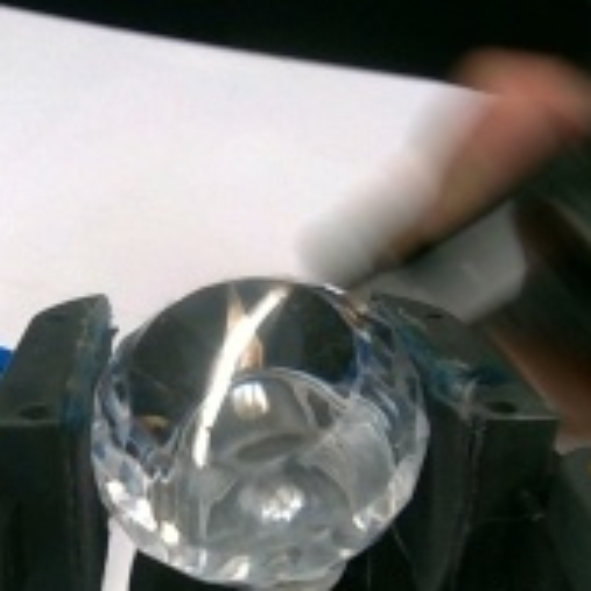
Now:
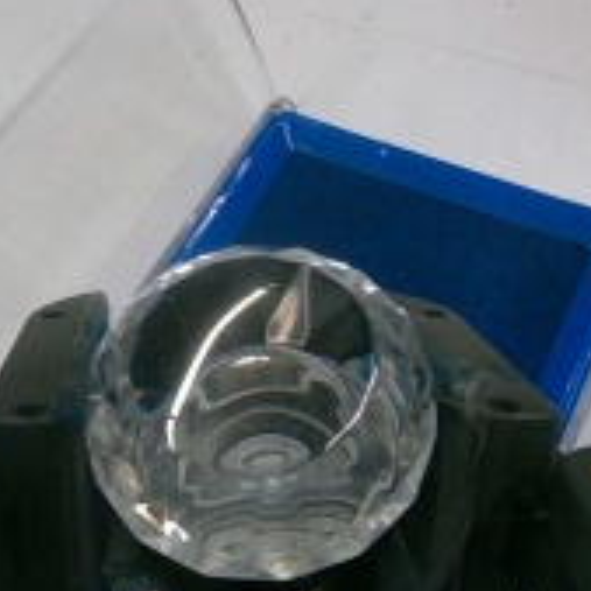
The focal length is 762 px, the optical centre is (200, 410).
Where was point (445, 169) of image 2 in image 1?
hidden
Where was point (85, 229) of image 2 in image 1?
out of view
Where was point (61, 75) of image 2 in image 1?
out of view
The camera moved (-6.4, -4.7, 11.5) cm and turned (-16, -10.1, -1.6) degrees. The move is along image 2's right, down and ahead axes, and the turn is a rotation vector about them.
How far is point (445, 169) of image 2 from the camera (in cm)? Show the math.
In image 1: hidden, so can't triangulate
Depth by eye ~ 16.1 cm
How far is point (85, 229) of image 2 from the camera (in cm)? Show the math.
In image 1: out of view, so can't triangulate
Depth by eye ~ 18.6 cm
